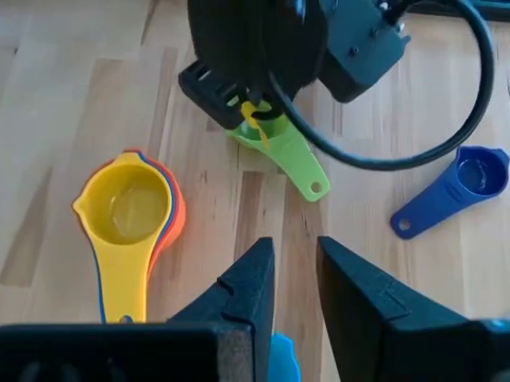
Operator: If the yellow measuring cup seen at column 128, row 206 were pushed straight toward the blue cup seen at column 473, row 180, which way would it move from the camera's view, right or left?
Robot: Right
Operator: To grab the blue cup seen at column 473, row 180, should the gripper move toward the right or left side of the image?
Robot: Right
